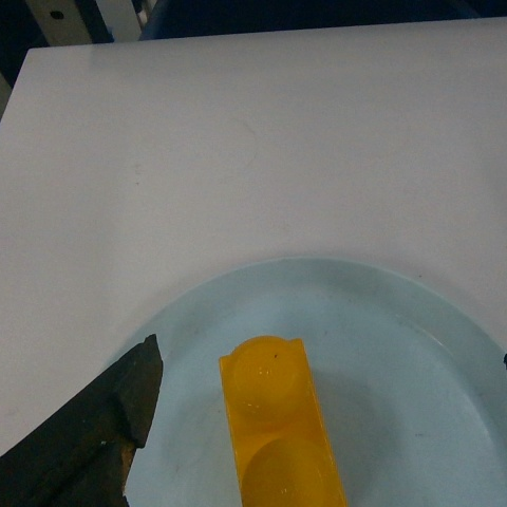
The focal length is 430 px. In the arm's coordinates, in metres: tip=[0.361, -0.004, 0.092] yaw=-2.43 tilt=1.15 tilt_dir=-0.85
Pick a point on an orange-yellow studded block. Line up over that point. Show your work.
Orange-yellow studded block: at (278, 421)
Spot straight below the gripper: (330, 415)
Gap right in the image ≈ -0.015 m
Gap up in the image ≈ -0.004 m
Image right, in the arm's axes = (cos(yaw), sin(yaw)) = (cos(-2.43), sin(-2.43)) = (-0.757, -0.653)
Image up, in the arm's axes = (-sin(yaw), cos(yaw)) = (0.653, -0.757)
Move = gap right × image right + gap up × image up = -0.015 × (-0.757, -0.653) + (-0.004) × (0.653, -0.757) = (0.009, 0.013) m
Goal = tip + move = (0.361, -0.004) + (0.009, 0.013) = (0.370, 0.009) m
Length of the move = √(0.009² + 0.013²) = 0.016 m
Lined up to begin with (within 0.02 m)? 0.016 < 0.02, so yes
